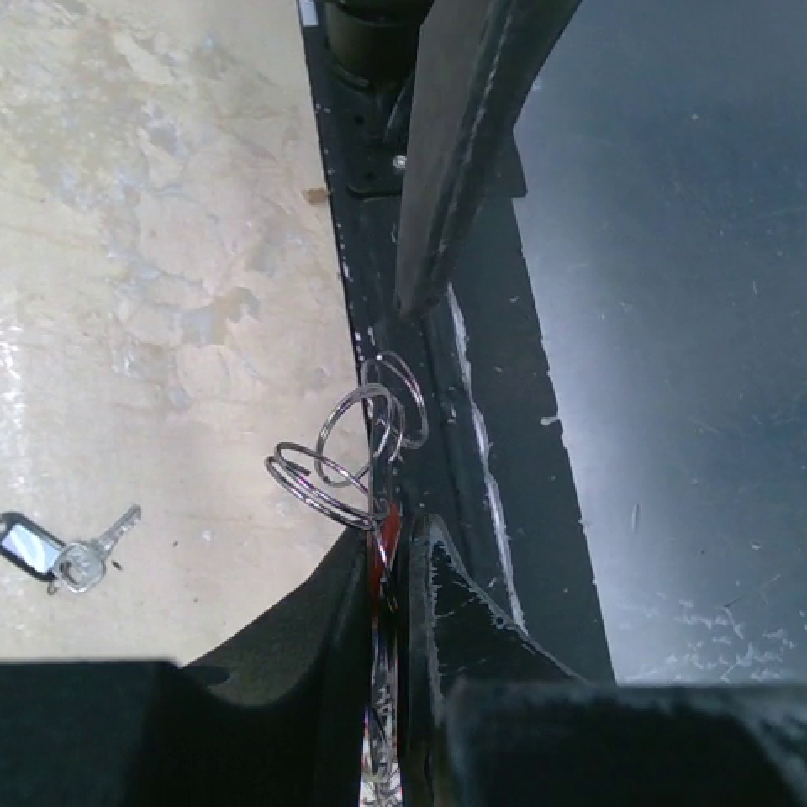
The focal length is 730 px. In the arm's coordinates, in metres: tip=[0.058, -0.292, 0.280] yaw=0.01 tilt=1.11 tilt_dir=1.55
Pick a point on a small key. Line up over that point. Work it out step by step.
Small key: pixel (78, 570)
Going straight down, the gripper lands at: (389, 578)
Offset right in the picture ≈ -0.167 m
Offset up in the picture ≈ 0.003 m
Picture right, in the arm's axes = (cos(yaw), sin(yaw)) = (cos(0.01), sin(0.01)) = (1.000, 0.010)
Picture up, in the arm's axes = (-sin(yaw), cos(yaw)) = (-0.010, 1.000)
Move = offset right · picture right + offset up · picture up = -0.167 · (1.000, 0.010) + 0.003 · (-0.010, 1.000) = (-0.167, 0.001) m
Target = tip + move = (0.058, -0.292) + (-0.167, 0.001) = (-0.109, -0.291) m
Length of the move = √((-0.167)² + 0.001²) = 0.167 m
Lined up to begin with (within 0.02 m)? 0.167 ≥ 0.02, so no
